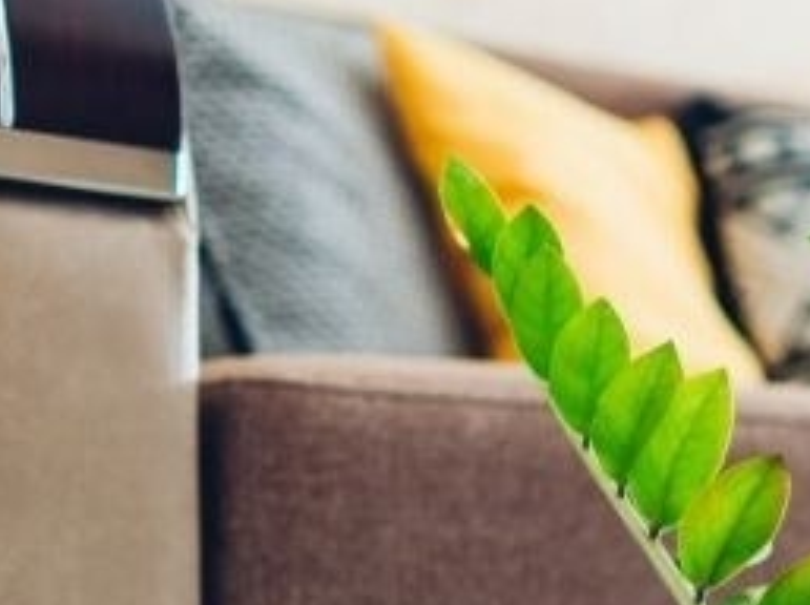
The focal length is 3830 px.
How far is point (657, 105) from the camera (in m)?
3.029
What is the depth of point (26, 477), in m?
1.761
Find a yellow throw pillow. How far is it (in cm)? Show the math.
Pixel: (572, 187)
Edges: (382, 26), (761, 370)
Apparent size = sqrt((761 - 382)^2 + (370 - 26)^2) = 512 px
Actual size ≈ 35.7 cm
Distance from the camera = focal length * actual size / apparent size = 3830 * 35.7 / 512 = 267.1 cm
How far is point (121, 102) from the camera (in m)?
1.797
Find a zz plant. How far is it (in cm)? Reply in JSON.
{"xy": [698, 408], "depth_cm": 151.6}
